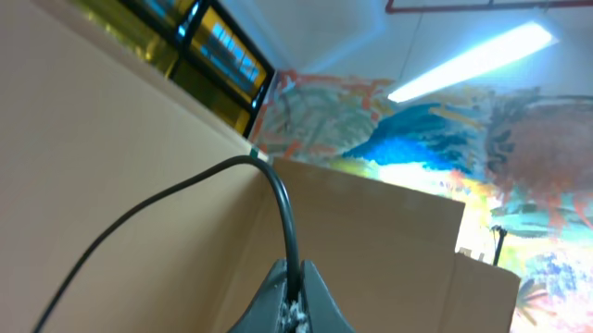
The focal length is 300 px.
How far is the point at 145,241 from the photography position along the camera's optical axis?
0.72 m

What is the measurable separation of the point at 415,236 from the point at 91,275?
0.82 metres

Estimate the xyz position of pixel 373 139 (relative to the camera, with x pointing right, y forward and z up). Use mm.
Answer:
(722, 2825, 267)

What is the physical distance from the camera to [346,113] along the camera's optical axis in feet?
9.94

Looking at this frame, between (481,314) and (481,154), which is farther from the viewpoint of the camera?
(481,154)

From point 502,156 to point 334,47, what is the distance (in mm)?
1750

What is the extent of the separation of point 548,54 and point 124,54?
2993 mm

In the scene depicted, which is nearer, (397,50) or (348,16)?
(348,16)

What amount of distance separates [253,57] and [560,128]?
112.69 inches

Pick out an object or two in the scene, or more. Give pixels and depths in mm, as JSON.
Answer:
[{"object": "strip light", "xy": [473, 60], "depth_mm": 1981}, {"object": "painted mural", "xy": [435, 129], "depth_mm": 2585}]

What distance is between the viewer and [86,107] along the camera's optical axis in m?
0.54

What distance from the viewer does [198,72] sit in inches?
117.12

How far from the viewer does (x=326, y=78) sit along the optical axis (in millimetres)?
3253

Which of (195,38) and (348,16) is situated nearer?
(348,16)

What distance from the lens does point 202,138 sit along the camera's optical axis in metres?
0.81

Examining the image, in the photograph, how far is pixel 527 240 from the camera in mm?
2074

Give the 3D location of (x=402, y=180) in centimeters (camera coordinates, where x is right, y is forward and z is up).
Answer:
(91.2, 259.4, -11.5)

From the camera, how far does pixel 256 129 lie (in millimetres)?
3514
